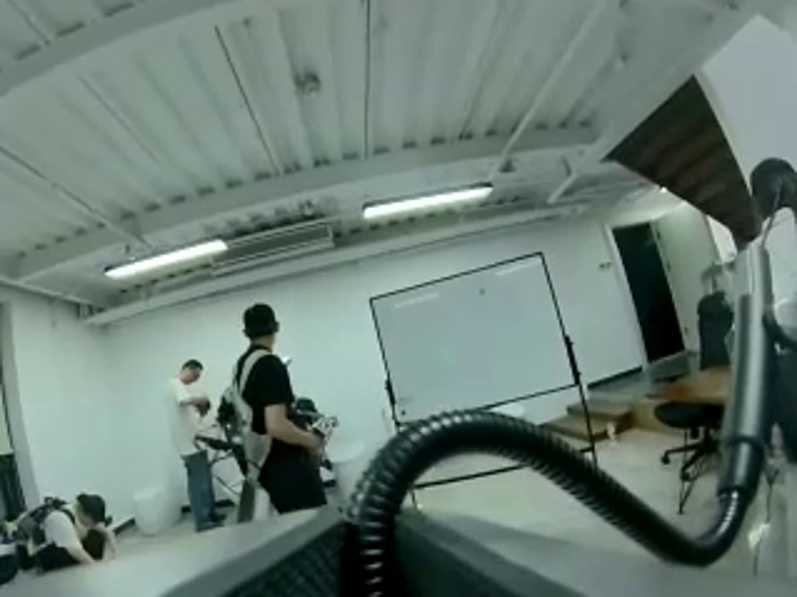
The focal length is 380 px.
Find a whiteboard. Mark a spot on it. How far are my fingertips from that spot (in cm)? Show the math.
Where the fingertips would meet: pixel (394, 498), depth ≈ 11.0 cm
Whiteboard: pixel (473, 333), depth ≈ 233.0 cm
Forward = object depth - fingertip depth = 233.0 - 11.0 = 222.0 cm
Right of the fingertips ≈ 65.3 cm
Down from the fingertips ≈ -0.4 cm
Straight-line distance = √(forward² + right² + down²) = √(222.0² + 65.3² + (-0.4)²) = 231.4 cm
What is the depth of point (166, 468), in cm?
380.7
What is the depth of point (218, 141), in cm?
217.5
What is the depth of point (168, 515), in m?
3.33
